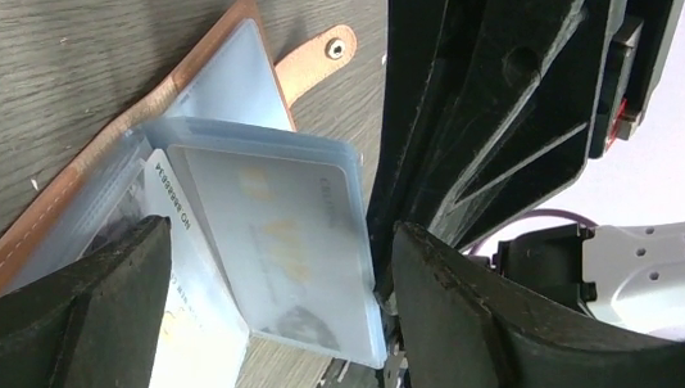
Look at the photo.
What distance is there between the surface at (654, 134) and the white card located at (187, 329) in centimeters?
65.2 cm
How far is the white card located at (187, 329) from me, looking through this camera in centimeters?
15.8 cm
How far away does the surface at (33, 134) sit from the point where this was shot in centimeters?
12.6 cm
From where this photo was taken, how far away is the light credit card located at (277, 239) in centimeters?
16.5 cm
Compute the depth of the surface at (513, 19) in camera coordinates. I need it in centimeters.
13.0 cm
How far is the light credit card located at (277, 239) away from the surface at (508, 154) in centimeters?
7.1 cm
